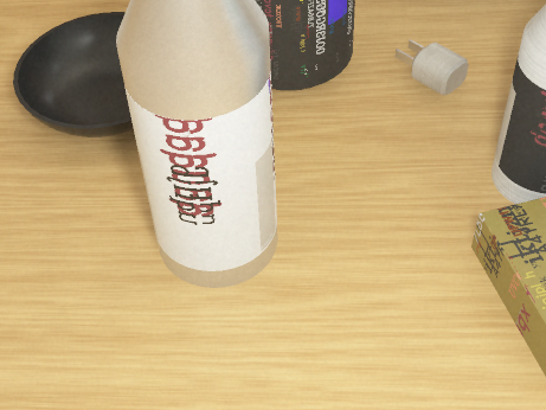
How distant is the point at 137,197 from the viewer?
1.645 ft

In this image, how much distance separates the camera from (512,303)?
43.7cm

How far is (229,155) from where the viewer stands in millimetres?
386

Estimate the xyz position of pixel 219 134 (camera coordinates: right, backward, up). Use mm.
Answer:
(-23, -374, 31)

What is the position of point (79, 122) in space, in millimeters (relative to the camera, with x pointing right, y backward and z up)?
(-122, -538, 52)

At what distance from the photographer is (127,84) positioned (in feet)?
1.219

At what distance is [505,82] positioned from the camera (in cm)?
55.5

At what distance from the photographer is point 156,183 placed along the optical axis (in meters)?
0.408

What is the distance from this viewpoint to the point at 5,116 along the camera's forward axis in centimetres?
55.0

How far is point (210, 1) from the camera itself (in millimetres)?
339

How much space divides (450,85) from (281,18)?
0.116m

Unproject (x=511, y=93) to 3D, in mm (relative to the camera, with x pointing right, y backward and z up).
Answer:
(122, -456, 58)

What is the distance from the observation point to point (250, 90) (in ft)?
1.204
